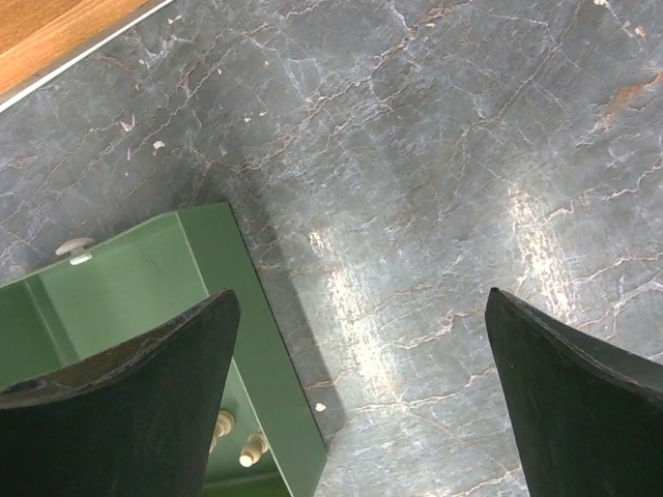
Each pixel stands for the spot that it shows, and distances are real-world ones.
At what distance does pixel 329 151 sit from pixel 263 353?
0.421 feet

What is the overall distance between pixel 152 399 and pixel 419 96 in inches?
8.34

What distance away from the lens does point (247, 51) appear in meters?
0.270

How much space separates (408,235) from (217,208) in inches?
4.59

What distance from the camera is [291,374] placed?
0.299 m

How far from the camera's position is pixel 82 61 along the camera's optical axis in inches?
11.84

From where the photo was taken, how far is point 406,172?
0.258m

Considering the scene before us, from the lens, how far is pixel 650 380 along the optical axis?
7.1 centimetres

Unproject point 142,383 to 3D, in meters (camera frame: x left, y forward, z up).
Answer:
(0.036, 0.088, -0.026)

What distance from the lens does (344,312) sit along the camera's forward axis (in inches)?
11.30

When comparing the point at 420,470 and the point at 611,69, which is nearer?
the point at 611,69

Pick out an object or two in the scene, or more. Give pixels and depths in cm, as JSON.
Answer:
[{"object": "tray", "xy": [96, 300], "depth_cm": 33.6}, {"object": "table", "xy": [551, 155], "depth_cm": 23.5}]

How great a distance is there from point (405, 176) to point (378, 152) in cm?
2.1

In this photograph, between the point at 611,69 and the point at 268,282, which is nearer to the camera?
the point at 611,69

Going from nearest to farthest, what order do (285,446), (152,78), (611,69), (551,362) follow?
(551,362) < (611,69) < (285,446) < (152,78)

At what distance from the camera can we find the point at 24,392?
7.4cm

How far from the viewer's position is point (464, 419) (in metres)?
0.280

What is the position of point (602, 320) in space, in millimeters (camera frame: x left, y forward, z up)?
(-156, 245, -42)
